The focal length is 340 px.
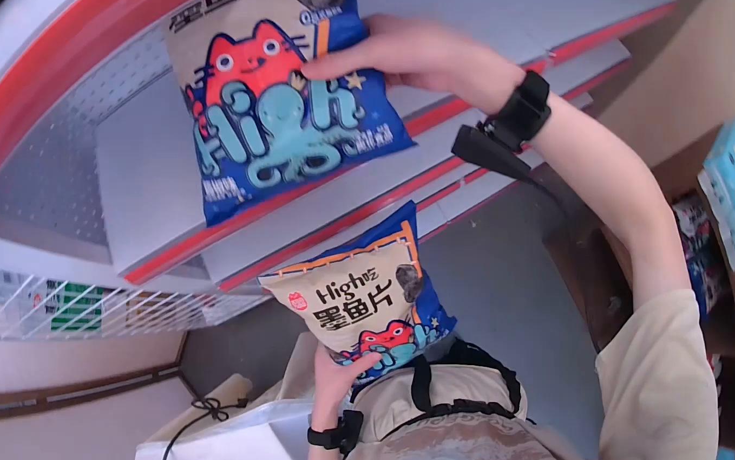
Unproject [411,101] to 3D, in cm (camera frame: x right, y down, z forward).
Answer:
(5.6, -15.8, 39.0)

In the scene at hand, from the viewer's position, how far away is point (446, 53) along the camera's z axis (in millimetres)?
216

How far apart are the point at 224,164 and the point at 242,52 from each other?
0.302 ft

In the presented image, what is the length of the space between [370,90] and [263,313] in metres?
1.420

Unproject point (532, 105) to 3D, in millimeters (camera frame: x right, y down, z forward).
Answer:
(125, -90, 216)

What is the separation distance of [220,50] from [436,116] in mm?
291

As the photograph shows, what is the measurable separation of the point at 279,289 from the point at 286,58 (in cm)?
27.0

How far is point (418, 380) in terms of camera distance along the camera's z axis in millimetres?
517

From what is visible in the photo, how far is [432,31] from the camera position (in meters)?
0.212

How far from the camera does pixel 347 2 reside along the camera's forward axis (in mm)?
225

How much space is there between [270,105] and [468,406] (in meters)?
0.479

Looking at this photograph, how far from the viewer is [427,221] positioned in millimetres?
1346

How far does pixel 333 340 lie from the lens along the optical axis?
1.382ft

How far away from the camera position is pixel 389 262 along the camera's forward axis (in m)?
0.404

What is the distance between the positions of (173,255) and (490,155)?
380 mm

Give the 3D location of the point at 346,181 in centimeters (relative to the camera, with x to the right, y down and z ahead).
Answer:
(-4.1, -9.6, 66.3)

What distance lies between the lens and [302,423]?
0.548 metres

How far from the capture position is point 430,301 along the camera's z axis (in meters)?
0.465
